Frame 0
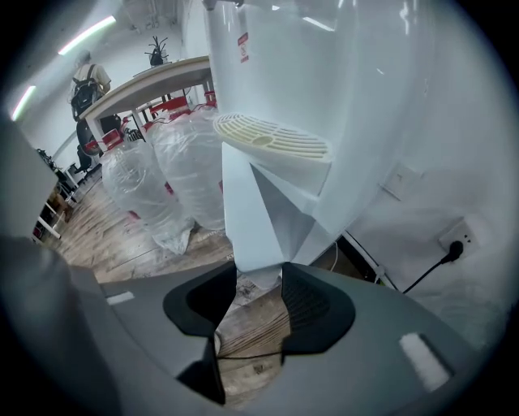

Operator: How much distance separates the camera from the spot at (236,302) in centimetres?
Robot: Roughly 36 cm.
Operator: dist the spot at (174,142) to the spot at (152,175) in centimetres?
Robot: Roughly 18 cm.
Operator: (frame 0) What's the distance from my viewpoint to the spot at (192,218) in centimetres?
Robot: Roughly 53 cm.
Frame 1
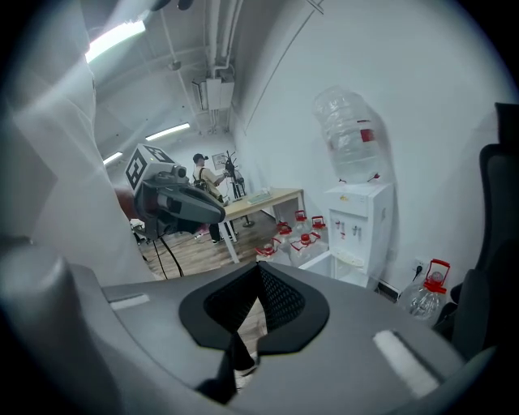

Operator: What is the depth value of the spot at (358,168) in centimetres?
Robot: Roughly 48 cm.
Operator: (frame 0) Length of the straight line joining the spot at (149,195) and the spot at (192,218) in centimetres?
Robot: Roughly 22 cm.
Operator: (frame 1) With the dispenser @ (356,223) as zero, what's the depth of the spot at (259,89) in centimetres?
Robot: Roughly 94 cm.
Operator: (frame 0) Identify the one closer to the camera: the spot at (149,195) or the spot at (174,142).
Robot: The spot at (174,142).
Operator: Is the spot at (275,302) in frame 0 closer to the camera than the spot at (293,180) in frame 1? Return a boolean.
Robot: True
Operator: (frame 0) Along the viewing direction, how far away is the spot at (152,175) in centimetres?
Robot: Roughly 34 cm.
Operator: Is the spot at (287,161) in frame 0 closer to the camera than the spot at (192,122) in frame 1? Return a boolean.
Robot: True
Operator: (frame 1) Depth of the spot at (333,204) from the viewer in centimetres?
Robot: Roughly 62 cm.
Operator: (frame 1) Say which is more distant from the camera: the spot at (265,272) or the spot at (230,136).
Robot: The spot at (230,136).
